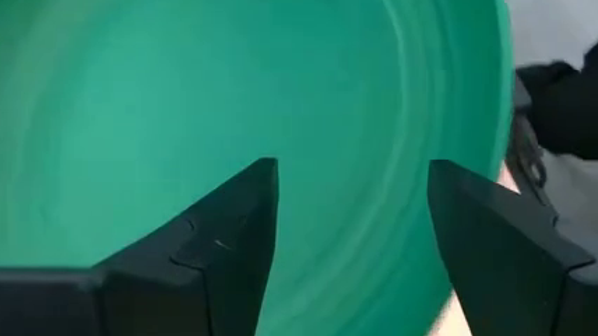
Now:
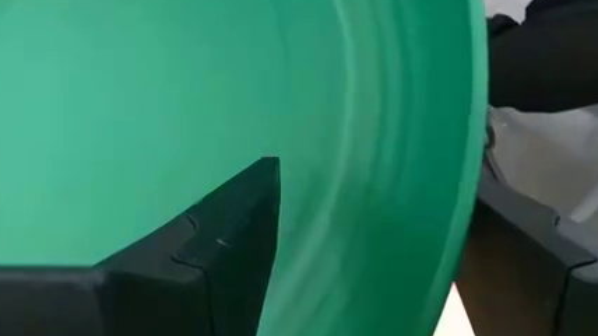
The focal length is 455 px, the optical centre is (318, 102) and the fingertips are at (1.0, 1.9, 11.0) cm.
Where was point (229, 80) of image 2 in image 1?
[295, 94]
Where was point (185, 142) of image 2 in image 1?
[256, 143]
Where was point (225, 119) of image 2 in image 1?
[290, 125]
